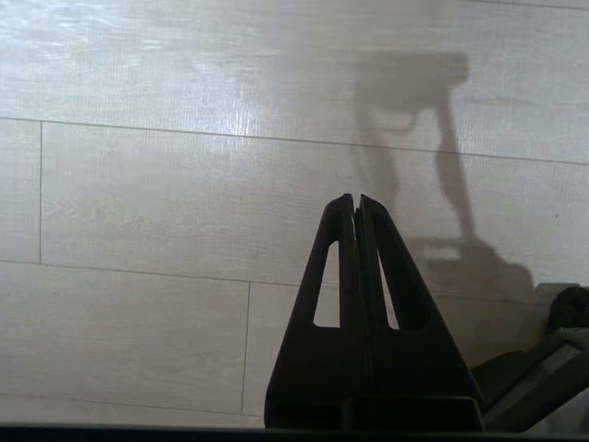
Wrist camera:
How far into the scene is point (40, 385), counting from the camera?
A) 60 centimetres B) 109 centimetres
A) 60 centimetres
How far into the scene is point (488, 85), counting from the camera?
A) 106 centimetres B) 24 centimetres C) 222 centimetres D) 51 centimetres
D) 51 centimetres
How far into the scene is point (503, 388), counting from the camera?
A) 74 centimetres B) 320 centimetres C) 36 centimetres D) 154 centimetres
C) 36 centimetres
